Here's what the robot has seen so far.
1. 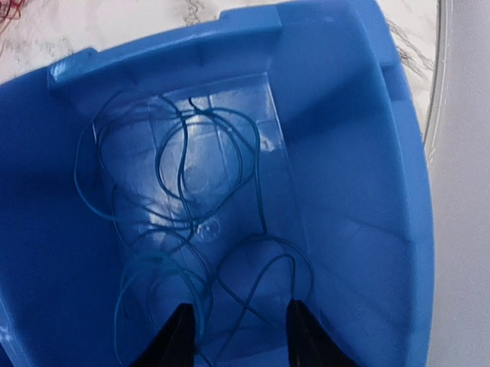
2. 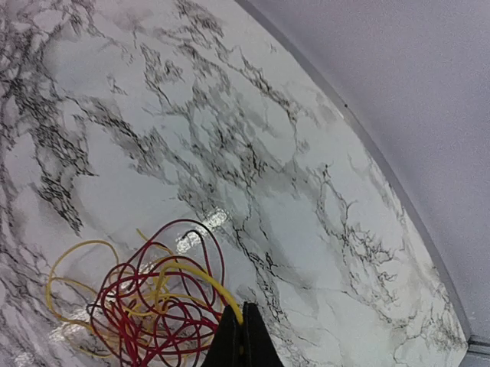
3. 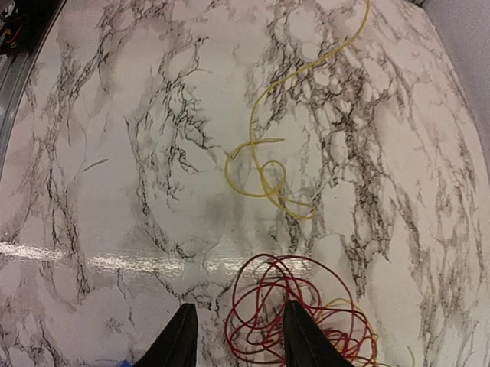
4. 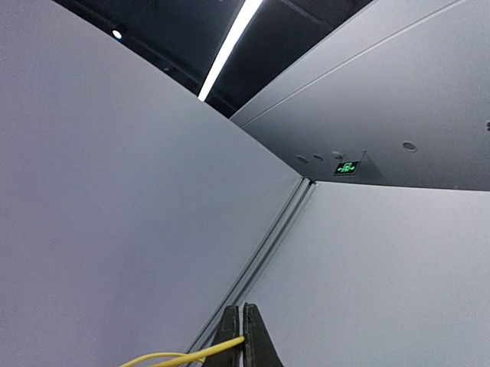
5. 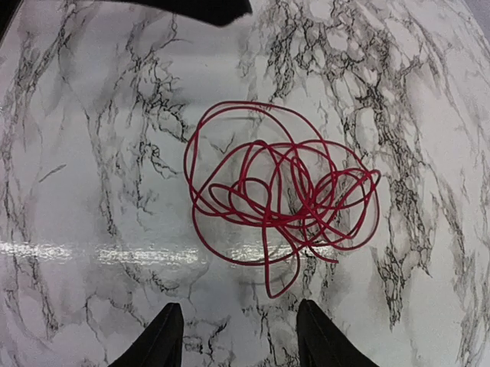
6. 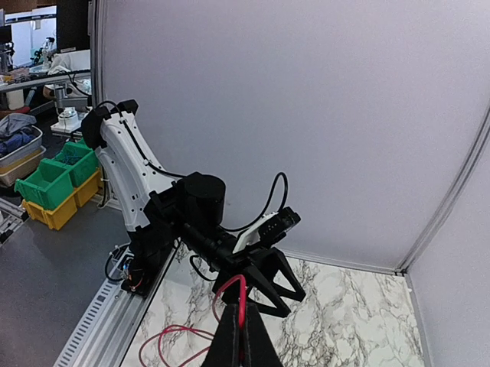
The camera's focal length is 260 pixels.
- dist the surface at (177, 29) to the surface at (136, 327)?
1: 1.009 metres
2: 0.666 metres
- 2
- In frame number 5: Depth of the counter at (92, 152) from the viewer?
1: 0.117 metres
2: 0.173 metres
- 2
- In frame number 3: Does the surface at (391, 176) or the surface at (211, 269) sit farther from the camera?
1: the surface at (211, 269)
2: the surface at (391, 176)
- 2
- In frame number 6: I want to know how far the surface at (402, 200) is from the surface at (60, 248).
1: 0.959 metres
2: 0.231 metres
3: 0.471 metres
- 1
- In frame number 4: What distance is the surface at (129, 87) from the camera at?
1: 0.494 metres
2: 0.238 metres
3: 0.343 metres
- 1
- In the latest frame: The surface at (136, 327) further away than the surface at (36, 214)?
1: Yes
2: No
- 2
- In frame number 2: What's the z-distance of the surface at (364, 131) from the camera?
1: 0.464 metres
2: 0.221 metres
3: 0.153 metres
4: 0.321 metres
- 4
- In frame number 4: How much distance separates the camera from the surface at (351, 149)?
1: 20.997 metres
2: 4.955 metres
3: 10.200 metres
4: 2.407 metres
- 4
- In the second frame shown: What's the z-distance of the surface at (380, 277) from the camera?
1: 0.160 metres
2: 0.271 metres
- 2
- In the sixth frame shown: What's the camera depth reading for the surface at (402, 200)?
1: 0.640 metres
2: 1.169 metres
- 1
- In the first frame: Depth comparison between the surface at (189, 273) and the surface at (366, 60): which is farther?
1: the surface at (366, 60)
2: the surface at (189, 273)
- 2
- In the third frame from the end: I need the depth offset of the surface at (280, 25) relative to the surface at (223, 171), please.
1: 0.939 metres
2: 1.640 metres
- 2
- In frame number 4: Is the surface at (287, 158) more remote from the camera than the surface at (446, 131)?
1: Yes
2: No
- 1
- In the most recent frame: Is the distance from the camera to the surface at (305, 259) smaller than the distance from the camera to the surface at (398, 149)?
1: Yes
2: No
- 2
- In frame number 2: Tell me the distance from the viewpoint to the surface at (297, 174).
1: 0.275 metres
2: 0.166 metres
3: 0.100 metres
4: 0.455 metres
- 1
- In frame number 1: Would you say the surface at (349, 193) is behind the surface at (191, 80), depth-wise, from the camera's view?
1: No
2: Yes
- 1
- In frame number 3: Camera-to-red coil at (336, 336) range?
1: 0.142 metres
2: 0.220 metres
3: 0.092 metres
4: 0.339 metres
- 2
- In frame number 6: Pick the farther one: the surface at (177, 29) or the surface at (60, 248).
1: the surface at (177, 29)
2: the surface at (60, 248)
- 2
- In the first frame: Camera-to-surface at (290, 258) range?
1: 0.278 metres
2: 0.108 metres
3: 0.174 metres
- 3
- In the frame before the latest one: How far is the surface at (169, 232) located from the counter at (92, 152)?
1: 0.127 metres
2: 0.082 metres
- 2
